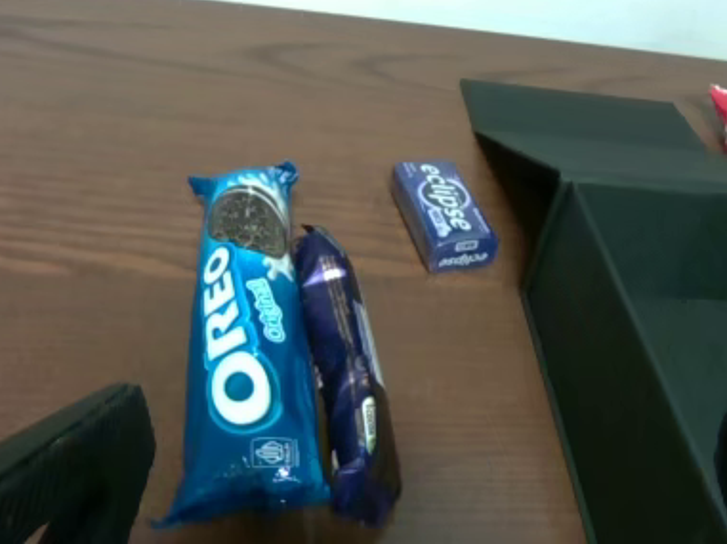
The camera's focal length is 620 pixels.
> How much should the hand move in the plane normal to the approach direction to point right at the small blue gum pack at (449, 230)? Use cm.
1.0 centimeters right and 9.1 centimeters down
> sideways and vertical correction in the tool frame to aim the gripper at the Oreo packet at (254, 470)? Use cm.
5.9 centimeters left and 10.2 centimeters down
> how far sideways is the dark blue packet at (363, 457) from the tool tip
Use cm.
2.4 centimeters left
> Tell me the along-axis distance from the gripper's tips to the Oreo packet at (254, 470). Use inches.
roughly 3.0 inches
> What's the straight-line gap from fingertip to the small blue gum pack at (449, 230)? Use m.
roughly 0.244 meters
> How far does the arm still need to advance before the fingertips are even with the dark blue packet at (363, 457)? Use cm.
roughly 8.9 centimeters
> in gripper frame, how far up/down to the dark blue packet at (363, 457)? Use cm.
10.9 centimeters down
